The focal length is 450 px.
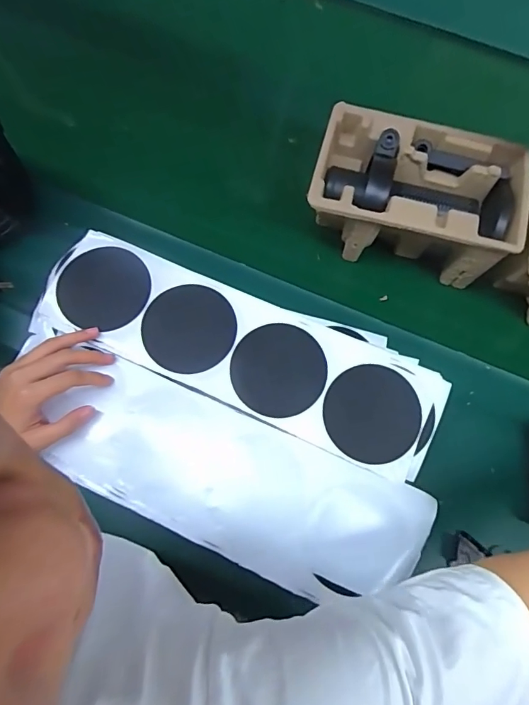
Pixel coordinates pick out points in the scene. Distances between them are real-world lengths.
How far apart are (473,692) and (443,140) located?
1.666 feet

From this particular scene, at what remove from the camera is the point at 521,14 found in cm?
99.4

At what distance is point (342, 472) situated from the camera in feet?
1.391

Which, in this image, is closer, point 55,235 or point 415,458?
point 415,458

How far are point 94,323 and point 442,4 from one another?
3.682 ft

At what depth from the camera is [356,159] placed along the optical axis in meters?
0.541

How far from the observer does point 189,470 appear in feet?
1.423

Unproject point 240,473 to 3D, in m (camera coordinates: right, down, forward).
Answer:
(-0.024, 0.118, 0.434)

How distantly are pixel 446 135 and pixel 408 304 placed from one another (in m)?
0.192

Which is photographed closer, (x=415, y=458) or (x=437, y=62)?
(x=415, y=458)

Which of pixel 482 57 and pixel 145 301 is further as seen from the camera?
pixel 482 57

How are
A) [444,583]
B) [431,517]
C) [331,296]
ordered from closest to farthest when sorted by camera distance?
[444,583] < [431,517] < [331,296]

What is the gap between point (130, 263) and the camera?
1.582 feet

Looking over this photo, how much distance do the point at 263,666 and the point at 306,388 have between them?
26.6 cm

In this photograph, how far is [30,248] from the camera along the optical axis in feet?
1.804

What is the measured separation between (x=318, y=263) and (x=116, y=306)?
0.254 meters

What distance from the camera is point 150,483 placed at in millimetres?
426

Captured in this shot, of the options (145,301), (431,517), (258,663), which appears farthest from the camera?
(145,301)

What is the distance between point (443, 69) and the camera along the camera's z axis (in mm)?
785

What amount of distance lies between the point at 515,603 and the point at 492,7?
4.075 feet

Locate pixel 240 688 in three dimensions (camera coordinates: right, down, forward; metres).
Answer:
(-0.010, 0.141, 0.186)

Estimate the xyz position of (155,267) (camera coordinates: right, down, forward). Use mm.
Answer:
(-118, -92, 483)

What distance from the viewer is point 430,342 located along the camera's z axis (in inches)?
20.62
